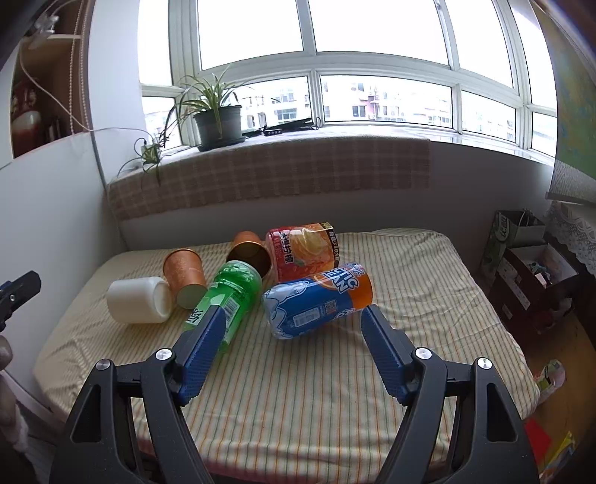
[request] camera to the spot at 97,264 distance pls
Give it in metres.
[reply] 0.508 metres from the camera.
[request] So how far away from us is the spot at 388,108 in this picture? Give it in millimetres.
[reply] Roughly 1043 millimetres from the viewpoint.
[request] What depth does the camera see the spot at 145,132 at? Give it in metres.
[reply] Roughly 0.685 metres from the viewpoint.
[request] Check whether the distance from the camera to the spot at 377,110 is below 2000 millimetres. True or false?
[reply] True
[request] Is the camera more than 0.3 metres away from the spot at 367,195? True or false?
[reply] True
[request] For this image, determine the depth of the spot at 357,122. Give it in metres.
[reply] About 1.083 metres.
